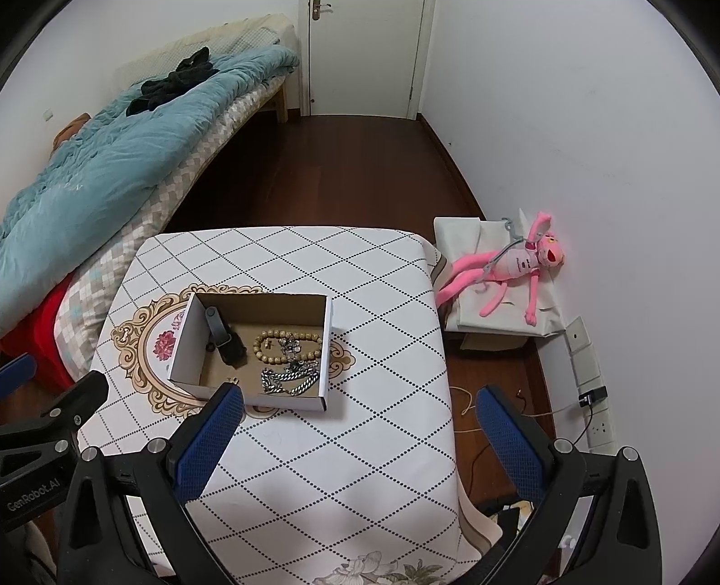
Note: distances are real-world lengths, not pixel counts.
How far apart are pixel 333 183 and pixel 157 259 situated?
3.419ft

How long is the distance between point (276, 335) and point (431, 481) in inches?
10.52

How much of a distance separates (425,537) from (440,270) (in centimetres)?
47.0

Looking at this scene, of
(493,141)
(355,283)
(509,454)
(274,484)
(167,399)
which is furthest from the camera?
(493,141)

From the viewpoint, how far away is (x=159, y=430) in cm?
26.5

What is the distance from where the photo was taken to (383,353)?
1.168ft

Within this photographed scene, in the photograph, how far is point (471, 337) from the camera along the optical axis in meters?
0.724

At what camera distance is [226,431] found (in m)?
0.086

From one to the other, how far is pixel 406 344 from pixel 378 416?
4.07 inches

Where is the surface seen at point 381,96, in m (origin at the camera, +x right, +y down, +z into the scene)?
(0.165, -1.537, 1.794)

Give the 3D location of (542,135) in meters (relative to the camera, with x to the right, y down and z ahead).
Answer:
(0.578, -0.507, 0.645)

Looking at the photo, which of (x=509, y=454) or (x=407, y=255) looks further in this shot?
(x=407, y=255)

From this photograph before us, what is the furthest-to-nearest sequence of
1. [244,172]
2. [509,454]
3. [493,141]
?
[244,172]
[493,141]
[509,454]

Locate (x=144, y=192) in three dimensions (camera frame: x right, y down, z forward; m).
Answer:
(-0.502, -0.242, 0.479)

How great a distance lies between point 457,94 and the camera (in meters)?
1.212

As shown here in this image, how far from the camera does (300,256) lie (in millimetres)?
442

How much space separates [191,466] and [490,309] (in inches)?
29.80

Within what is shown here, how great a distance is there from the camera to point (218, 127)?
0.808 metres

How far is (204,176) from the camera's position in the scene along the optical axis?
1353 millimetres

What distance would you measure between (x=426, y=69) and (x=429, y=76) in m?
0.091

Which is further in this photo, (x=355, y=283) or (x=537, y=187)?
(x=537, y=187)

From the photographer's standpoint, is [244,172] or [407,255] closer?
[407,255]

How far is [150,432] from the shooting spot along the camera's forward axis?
0.260 metres
